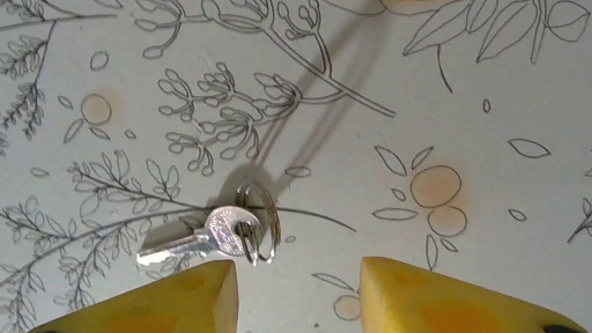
<question>How far must I push the gripper forward so the fingertips line up with the small silver key @ (x=195, y=238)? Give it in inches.</question>
<answer>1.3</answer>
<question>Sideways adjustment for the small silver key @ (x=195, y=238)? Give it in inches. Count left as positive.</question>
<answer>1.1</answer>
